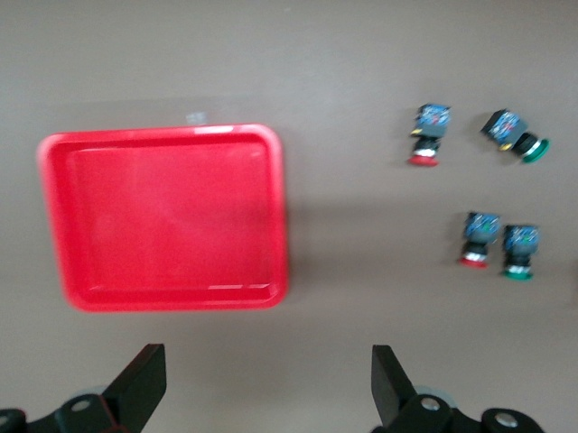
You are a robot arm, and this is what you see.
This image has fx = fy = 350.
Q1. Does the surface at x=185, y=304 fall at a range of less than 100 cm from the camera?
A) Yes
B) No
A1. A)

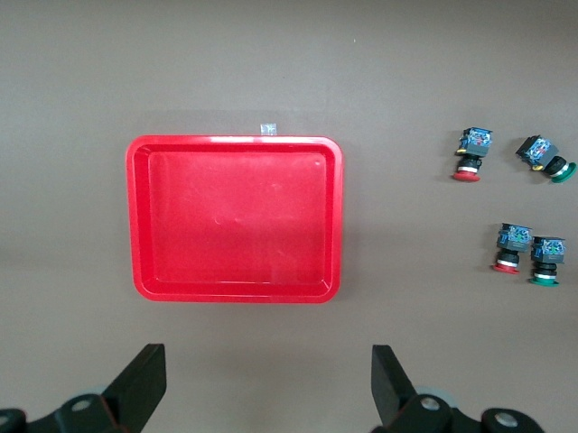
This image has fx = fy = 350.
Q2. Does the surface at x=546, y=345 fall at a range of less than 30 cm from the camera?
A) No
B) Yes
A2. A)

